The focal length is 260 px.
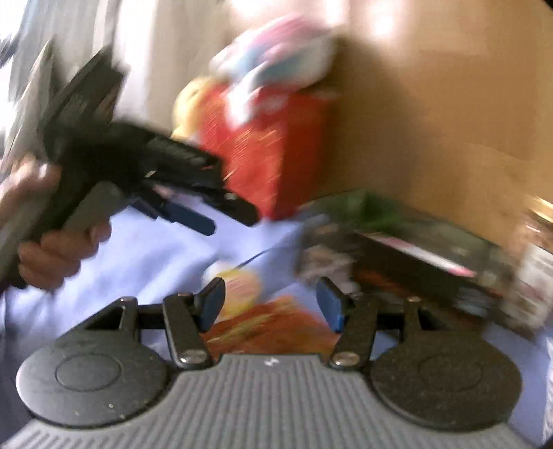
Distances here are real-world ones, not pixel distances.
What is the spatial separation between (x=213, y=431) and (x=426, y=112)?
40.9 centimetres

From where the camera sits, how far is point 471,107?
0.247 meters

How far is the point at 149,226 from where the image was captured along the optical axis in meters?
0.352

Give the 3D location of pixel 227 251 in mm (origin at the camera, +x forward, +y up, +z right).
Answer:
(310, -34, -53)

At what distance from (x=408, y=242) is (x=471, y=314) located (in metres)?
0.155

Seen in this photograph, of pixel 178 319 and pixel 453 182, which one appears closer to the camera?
pixel 178 319

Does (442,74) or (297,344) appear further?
(442,74)

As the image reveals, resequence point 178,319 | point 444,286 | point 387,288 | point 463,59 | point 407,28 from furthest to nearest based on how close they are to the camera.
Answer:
point 407,28 → point 463,59 → point 387,288 → point 444,286 → point 178,319

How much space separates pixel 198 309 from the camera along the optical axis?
0.292 feet

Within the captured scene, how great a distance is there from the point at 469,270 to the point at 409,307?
0.789 feet

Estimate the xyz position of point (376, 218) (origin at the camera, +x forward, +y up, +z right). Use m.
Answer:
(0.321, 0.006, 0.139)

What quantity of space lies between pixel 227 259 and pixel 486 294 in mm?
264

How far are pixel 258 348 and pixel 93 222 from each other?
0.488ft

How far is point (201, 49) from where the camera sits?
0.605 meters

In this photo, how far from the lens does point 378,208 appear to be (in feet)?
1.039

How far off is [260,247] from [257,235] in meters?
0.031

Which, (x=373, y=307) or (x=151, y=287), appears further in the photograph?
(x=151, y=287)

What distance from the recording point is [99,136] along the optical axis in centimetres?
12.9

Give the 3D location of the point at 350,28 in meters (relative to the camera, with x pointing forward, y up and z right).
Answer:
(0.329, 0.331, 0.134)

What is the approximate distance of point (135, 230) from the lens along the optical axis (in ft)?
1.115

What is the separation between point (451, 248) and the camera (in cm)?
25.1

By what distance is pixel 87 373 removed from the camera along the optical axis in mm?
41

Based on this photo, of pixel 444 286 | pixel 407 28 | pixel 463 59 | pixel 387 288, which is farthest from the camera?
pixel 407 28
